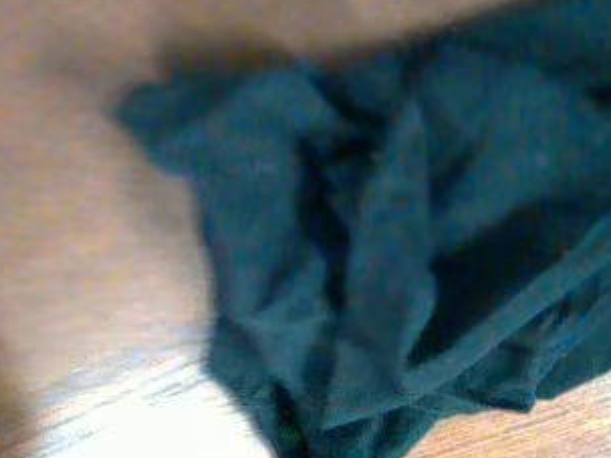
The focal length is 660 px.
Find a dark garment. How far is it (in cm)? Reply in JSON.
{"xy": [525, 204], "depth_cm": 22.8}
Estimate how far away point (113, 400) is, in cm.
30.5
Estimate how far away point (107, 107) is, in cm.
25.3
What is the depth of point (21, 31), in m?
0.245
